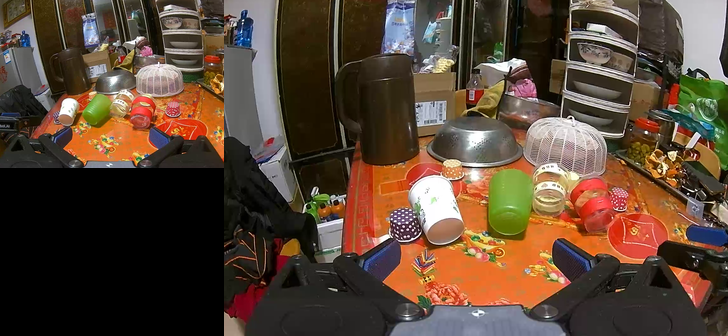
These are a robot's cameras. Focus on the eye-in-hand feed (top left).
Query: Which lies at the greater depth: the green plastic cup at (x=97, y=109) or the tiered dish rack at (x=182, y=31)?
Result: Between the green plastic cup at (x=97, y=109) and the tiered dish rack at (x=182, y=31), the greater distance from the camera belongs to the tiered dish rack.
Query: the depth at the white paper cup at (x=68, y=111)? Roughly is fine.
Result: From the lens, the white paper cup at (x=68, y=111) is about 376 mm away.
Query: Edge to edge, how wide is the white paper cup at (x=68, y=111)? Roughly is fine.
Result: The white paper cup at (x=68, y=111) has a width of 60 mm.
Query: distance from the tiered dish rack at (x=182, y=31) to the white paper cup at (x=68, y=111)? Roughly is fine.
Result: As the crow flies, the tiered dish rack at (x=182, y=31) to the white paper cup at (x=68, y=111) is 596 mm.
